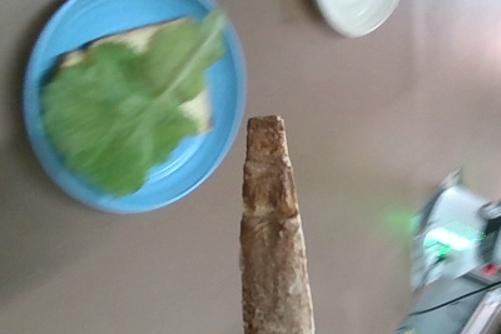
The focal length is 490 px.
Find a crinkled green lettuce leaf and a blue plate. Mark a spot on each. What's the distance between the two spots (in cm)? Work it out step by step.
Crinkled green lettuce leaf: at (114, 119), depth ≈ 38.2 cm
Blue plate: at (125, 0), depth ≈ 39.0 cm
Offset in the image plane ≈ 9.7 cm
Depth offset = 39.0 - 38.2 = 0.8 cm
Total distance = sqrt(offset in the image plane^2 + depth offset^2) = sqrt(9.7^2 + 0.8^2) = 9.7 cm
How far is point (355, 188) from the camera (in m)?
0.768
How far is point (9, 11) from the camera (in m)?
0.335
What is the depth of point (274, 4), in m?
0.524
